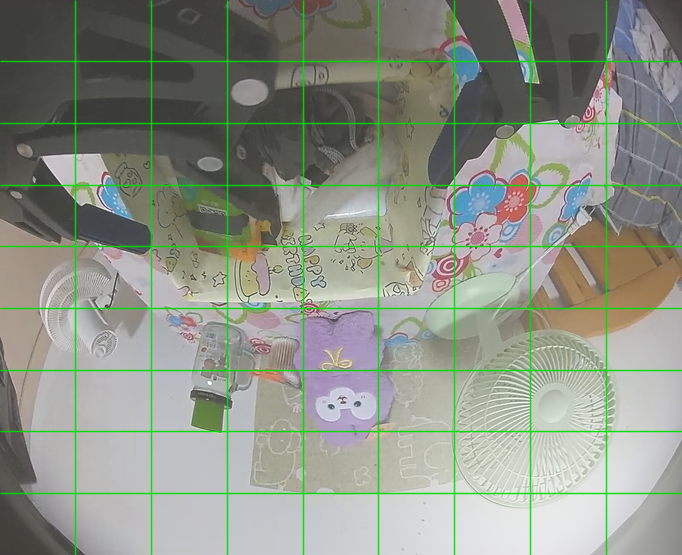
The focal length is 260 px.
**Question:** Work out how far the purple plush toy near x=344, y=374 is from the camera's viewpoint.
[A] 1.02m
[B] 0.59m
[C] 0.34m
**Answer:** [C]

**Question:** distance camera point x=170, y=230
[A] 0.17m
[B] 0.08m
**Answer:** [A]

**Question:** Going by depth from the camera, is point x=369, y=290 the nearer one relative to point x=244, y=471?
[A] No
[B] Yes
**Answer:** [B]

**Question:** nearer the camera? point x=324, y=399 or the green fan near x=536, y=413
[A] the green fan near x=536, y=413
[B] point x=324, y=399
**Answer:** [A]

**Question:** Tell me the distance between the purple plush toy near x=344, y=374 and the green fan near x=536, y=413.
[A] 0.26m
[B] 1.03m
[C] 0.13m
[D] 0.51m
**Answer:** [A]

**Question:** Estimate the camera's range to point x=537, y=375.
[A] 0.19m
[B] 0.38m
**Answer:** [A]

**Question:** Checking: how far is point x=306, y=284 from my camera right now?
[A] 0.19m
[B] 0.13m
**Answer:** [A]

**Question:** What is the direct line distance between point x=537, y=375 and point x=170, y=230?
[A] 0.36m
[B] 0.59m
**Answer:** [A]

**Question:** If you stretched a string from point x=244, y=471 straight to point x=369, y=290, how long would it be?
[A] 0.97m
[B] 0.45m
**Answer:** [B]

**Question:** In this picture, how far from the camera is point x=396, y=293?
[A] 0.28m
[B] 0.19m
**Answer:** [B]

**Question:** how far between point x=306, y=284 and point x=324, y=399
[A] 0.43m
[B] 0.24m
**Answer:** [B]

